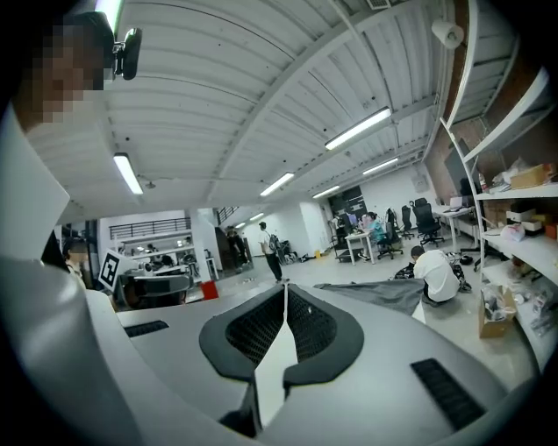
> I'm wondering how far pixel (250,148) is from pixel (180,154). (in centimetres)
129 cm
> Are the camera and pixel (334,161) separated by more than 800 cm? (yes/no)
no
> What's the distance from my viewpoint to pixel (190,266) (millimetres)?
2900 mm
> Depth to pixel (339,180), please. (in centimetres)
469 cm
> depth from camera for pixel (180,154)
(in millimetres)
1895 mm
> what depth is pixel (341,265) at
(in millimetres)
3389 mm
